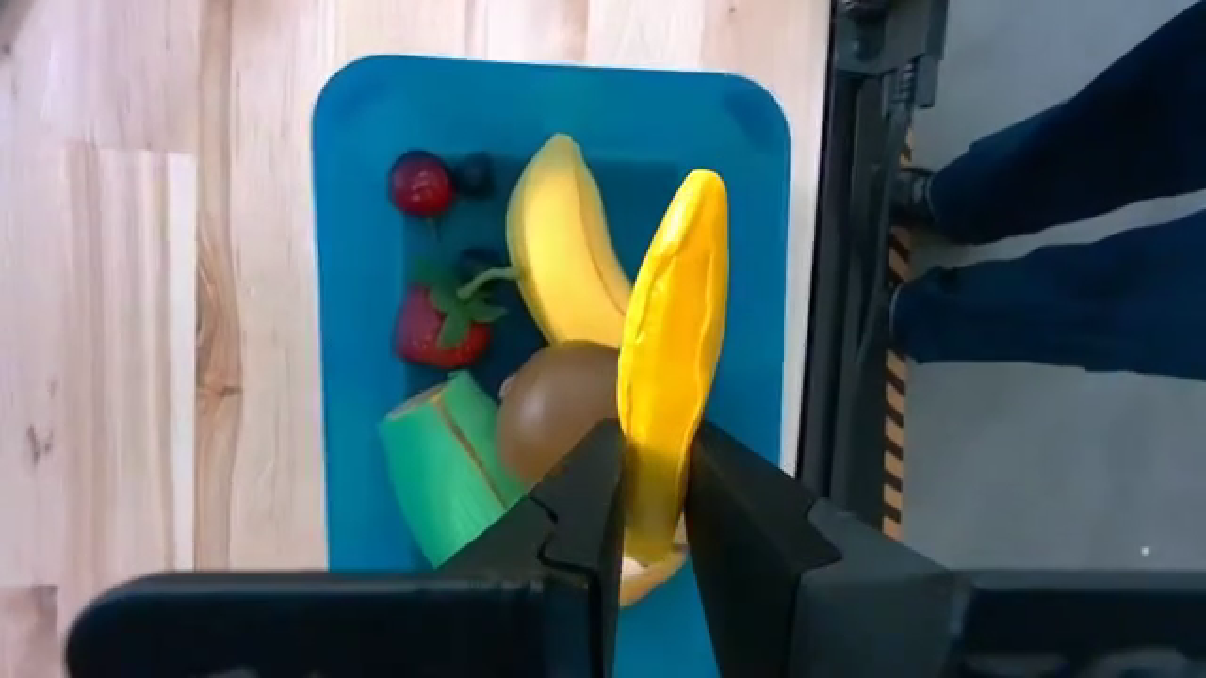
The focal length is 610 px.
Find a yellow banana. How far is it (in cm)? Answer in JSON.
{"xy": [671, 341], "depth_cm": 9.2}
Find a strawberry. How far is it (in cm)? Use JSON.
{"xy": [445, 317], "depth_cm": 19.3}
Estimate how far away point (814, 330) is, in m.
0.246
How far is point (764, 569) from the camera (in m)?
0.067
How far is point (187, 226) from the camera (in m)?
0.211
